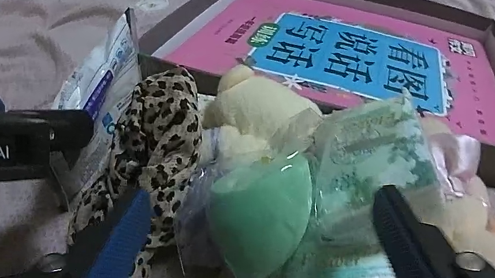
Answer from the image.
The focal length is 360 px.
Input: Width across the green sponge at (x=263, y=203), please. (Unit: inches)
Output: Approx. 1.5 in
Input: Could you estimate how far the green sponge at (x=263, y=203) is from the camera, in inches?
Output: Approx. 4.7 in
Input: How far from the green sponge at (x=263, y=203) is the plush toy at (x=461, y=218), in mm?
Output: Approx. 90 mm
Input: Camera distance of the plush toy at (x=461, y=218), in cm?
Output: Approx. 13.4 cm
